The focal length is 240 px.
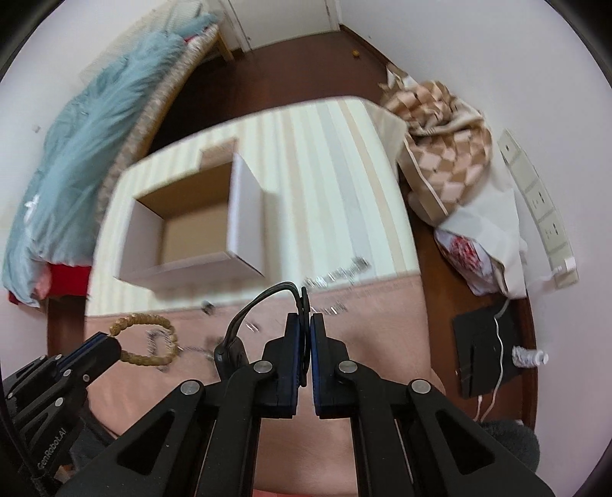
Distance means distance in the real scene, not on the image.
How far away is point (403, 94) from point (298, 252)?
0.63 metres

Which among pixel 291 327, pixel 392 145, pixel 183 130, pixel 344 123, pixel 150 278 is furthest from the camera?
pixel 183 130

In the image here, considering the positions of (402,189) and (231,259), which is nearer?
(231,259)

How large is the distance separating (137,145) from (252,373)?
794mm

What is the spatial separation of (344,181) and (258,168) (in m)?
0.12

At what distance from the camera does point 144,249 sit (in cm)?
27.7

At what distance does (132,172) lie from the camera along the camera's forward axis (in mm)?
409

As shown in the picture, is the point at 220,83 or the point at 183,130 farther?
the point at 220,83

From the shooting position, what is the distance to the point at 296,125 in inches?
12.94

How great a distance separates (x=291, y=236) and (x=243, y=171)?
0.09 metres

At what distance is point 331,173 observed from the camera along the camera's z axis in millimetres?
284

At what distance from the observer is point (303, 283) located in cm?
24.6

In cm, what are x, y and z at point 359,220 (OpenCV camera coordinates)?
(6.2, -4.4, 25.5)

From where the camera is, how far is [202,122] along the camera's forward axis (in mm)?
1149

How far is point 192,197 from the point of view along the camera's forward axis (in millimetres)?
285

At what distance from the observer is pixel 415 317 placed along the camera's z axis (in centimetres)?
21.0

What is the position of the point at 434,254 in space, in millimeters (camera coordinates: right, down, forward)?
(397, -17, 645)
